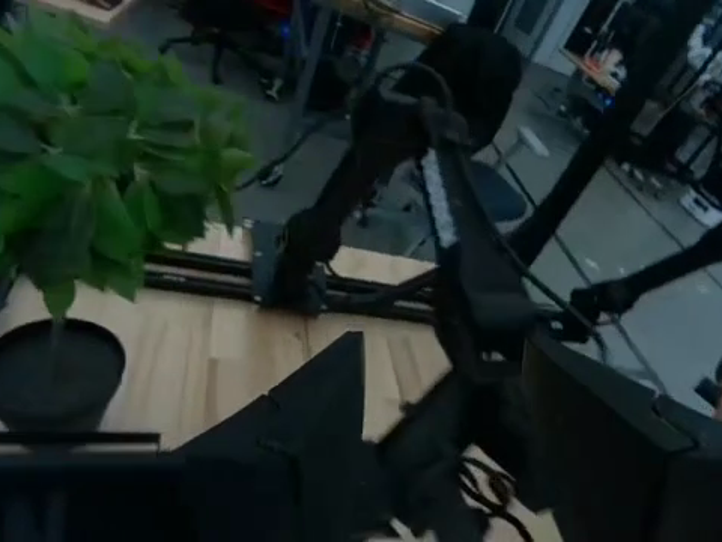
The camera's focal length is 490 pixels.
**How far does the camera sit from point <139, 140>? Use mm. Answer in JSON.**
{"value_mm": 307}

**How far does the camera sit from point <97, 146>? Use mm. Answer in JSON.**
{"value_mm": 288}

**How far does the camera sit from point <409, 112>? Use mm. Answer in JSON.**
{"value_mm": 463}

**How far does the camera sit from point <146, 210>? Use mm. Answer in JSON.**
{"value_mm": 300}

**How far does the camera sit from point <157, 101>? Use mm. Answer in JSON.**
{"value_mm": 329}

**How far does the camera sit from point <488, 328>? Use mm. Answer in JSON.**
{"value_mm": 349}

